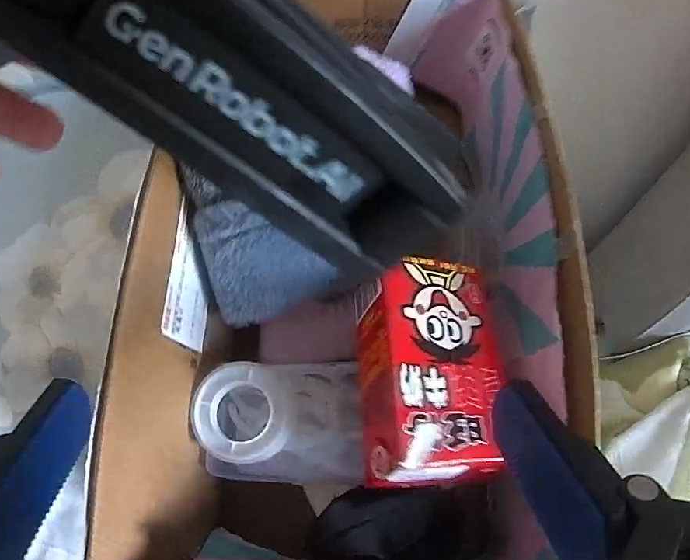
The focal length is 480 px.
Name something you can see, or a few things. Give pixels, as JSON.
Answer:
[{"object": "cup", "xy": [266, 419]}, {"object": "carton", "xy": [433, 372]}]

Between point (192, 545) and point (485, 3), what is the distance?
330 millimetres

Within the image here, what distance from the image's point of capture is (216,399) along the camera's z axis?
0.668 feet

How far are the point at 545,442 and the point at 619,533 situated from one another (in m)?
0.03

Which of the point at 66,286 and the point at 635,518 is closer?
the point at 635,518

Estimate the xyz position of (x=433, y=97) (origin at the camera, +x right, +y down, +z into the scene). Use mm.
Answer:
(61, -121, 301)

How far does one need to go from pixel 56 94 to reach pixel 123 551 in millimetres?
362

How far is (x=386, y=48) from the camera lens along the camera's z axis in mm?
274

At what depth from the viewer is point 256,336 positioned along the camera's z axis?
24.6cm

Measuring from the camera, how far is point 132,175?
299mm

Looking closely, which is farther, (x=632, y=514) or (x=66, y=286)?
(x=66, y=286)

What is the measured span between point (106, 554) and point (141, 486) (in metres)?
0.03

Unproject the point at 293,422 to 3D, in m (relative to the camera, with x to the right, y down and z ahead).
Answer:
(-0.021, 0.062, 0.200)

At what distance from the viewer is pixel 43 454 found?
7.8cm

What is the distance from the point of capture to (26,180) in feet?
1.00

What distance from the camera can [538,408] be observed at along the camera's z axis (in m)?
0.10

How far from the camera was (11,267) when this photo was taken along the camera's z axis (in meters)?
0.28

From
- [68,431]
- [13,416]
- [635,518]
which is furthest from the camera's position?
[13,416]
